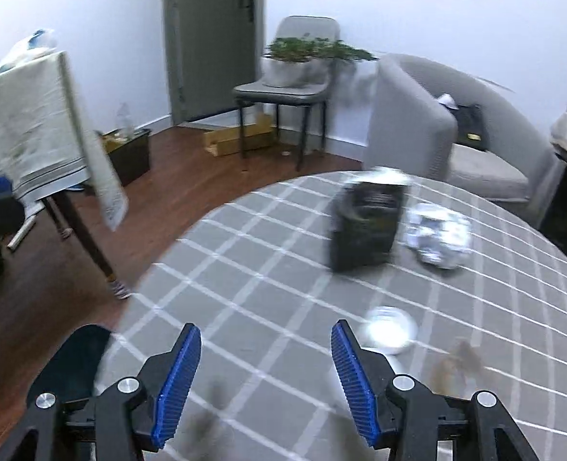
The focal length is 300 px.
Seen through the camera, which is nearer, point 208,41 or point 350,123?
point 350,123

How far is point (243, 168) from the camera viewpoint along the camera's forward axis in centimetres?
152.7

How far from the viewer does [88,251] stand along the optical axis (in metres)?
0.689

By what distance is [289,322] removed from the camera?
0.589ft

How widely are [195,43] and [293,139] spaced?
1.239 metres

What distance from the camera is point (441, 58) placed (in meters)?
1.154

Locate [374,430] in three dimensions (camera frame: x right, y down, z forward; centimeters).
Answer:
(2.5, 5.1, 6.2)

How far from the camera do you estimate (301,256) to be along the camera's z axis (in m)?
0.229

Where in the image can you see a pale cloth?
(1,137)

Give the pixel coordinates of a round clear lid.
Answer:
(392,329)

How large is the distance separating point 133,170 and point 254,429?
1.555 metres

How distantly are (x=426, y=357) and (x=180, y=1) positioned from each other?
8.360 feet

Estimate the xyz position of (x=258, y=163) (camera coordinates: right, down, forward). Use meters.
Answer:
(-0.130, -0.361, 1.577)

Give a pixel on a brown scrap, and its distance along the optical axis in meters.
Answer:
[460, 360], 0.155 meters

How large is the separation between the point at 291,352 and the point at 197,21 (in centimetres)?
255.1

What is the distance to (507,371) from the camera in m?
0.143

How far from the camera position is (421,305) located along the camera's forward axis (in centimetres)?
19.3

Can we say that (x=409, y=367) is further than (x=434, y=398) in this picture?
Yes

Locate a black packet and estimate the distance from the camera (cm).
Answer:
(367, 226), 18.9 cm

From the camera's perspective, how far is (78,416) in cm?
5.5

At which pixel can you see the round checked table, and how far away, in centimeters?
(266, 282), 20.6 centimeters

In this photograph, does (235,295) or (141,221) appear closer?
(235,295)
